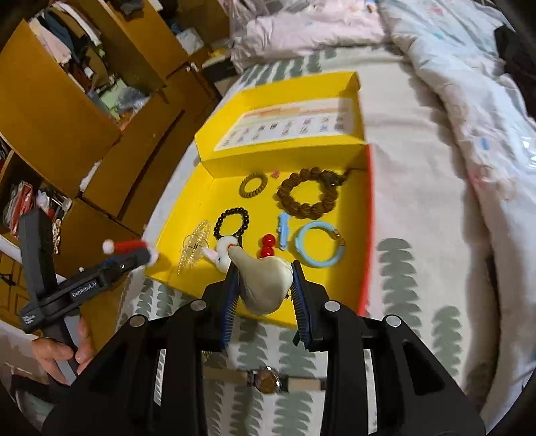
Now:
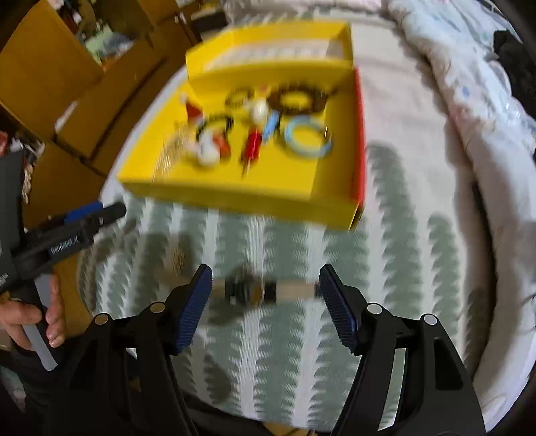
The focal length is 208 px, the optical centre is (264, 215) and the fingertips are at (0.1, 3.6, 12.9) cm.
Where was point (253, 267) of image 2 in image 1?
[270, 364]
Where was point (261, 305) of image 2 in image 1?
[276, 392]
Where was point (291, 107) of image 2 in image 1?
[303, 203]
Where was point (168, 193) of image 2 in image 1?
[193, 292]
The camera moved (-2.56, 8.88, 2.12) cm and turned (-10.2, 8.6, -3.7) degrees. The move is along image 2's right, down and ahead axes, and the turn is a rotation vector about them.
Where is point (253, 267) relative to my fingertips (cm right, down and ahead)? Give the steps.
Match in image 1: (270, 364)
Lens distortion: too large to triangulate
Depth by eye ≈ 22.1 cm
Right of the camera = (x - centre x) · depth / focal length = (253 - 264) · 22.1 / 208 = -1.2 cm
Down from the camera = (y - centre y) · depth / focal length = (267 - 215) · 22.1 / 208 = 5.5 cm
From the fingertips = (right, down, depth) - fingertips = (-1.2, 5.5, 22.1) - (0.1, 3.6, 12.9) = (-1.3, 1.9, 9.2) cm
Between the fingers? no
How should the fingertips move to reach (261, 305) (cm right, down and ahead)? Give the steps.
Match in image 1: (276, 392)
Lens distortion: too large to triangulate
Depth by eye ≈ 20.6 cm
Right of the camera ≈ -0.3 cm
Down from the camera ≈ 9.5 cm
From the fingertips = (right, down, depth) - fingertips = (-0.3, 9.5, 20.6) - (0.1, 3.6, 12.9) = (-0.4, 5.9, 7.7) cm
Between the fingers? no
